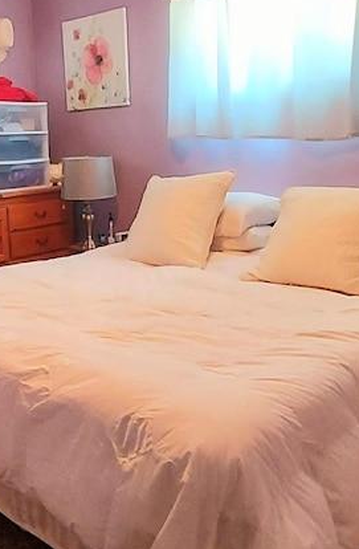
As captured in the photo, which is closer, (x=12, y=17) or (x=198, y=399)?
(x=198, y=399)

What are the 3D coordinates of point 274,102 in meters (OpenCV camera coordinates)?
(0.47, -0.88, 3.04)

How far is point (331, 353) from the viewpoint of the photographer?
5.33 feet

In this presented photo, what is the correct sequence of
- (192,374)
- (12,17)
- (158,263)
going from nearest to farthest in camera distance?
(192,374), (158,263), (12,17)

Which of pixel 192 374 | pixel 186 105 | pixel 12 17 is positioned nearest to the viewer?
pixel 192 374

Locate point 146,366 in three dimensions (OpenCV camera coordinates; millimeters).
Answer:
(-89, 227, 1530)

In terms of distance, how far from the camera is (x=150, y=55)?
3.53 meters

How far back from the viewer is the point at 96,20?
3717 millimetres

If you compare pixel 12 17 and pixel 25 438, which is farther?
pixel 12 17

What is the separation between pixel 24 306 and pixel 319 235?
1142mm

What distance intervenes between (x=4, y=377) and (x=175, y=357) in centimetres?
46

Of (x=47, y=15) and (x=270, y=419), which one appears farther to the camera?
(x=47, y=15)

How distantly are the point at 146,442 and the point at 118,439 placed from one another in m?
0.08

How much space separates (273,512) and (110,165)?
279 centimetres

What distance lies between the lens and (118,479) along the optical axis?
132 cm

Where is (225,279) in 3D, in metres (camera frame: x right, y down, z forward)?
(0.18, 0.01, 2.49)

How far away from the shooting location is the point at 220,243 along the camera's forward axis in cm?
294

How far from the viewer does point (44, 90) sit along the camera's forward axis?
4189 mm

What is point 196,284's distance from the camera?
2427 mm

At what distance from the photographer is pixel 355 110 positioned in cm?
275

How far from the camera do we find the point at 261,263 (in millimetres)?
2482

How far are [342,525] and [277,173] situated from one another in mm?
2077

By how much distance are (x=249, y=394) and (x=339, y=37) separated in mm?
2040
